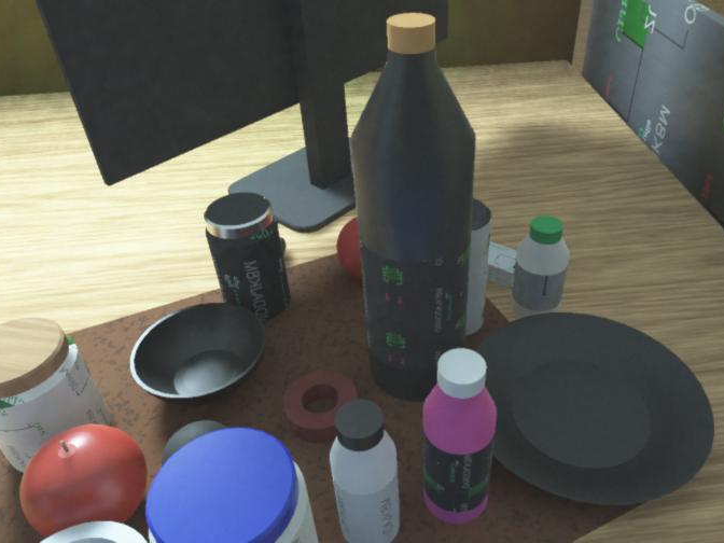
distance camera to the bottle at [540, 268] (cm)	56.1
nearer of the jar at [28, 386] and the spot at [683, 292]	jar at [28, 386]
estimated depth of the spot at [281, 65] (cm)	71.6
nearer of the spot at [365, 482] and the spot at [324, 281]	spot at [365, 482]
